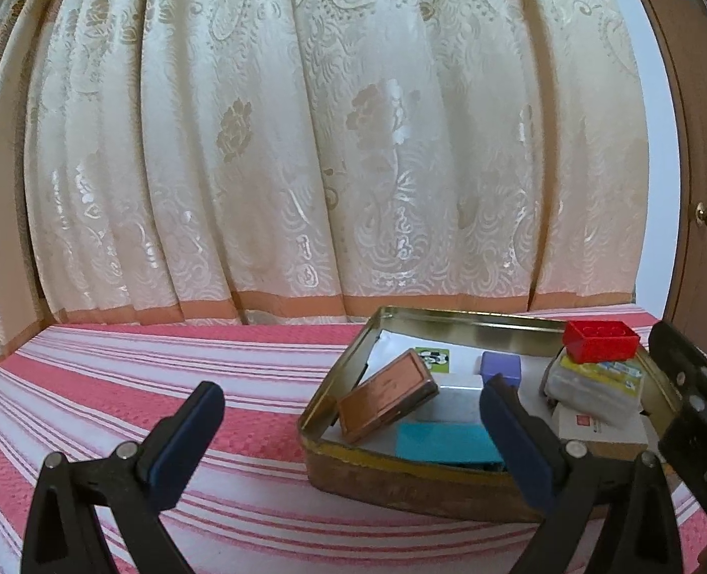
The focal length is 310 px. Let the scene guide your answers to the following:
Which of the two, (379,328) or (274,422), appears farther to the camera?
(379,328)

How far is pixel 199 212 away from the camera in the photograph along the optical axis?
13.95 inches

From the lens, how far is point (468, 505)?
5.13 inches

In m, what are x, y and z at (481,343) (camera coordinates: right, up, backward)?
(0.138, -0.060, -0.306)

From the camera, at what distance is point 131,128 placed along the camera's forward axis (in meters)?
0.30

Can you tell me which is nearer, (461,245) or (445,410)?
(445,410)

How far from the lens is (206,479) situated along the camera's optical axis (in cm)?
17.2

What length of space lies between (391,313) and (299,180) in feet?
0.60

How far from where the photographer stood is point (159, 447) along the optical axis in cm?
6.2

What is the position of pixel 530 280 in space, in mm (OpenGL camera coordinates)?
(254, 11, -391)

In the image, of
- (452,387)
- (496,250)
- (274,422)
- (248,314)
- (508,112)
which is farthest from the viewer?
(248,314)

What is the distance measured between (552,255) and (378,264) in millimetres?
249

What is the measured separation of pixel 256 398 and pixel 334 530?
0.15 m

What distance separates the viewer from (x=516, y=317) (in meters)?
0.29

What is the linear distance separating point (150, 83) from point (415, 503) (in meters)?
0.51

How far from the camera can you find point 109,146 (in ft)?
0.98

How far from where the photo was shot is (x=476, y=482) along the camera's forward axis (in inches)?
4.78

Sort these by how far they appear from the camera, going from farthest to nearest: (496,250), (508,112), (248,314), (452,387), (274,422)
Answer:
(248,314)
(496,250)
(508,112)
(274,422)
(452,387)

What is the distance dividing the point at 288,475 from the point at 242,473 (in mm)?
34

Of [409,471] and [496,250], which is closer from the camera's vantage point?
[409,471]

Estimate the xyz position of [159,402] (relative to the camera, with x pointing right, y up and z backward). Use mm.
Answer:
(-196, -115, -249)

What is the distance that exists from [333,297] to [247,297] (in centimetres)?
13.3

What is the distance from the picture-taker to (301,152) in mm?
328
